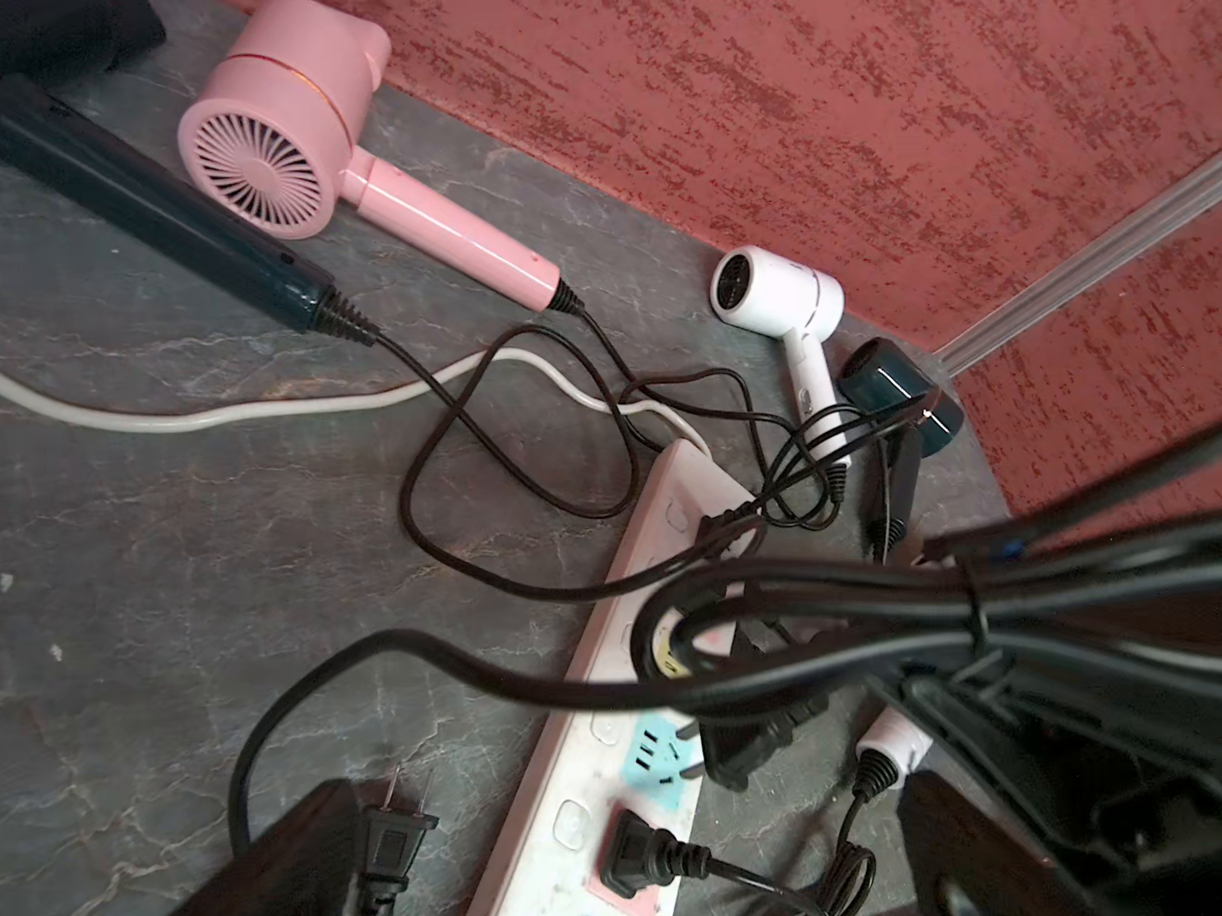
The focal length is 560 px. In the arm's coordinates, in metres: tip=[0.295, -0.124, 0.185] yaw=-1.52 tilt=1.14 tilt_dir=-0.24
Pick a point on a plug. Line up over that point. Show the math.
Plug: pixel (647, 857)
Where the gripper would land: (403, 846)
Offset right in the picture ≈ 0.084 m
Offset up in the picture ≈ -0.002 m
Picture right, in the arm's axes = (cos(yaw), sin(yaw)) = (cos(-1.52), sin(-1.52)) = (0.051, -0.999)
Picture up, in the arm's axes = (-sin(yaw), cos(yaw)) = (0.999, 0.051)
Move = offset right * picture right + offset up * picture up = 0.084 * (0.051, -0.999) + (-0.002) * (0.999, 0.051) = (0.002, -0.084) m
New position = tip + move = (0.295, -0.124) + (0.002, -0.084) = (0.297, -0.208) m
Length of the move = sqrt(0.002^2 + (-0.084)^2) = 0.084 m
Lined up before the move (within 0.02 m)? 0.084 >= 0.02, so no
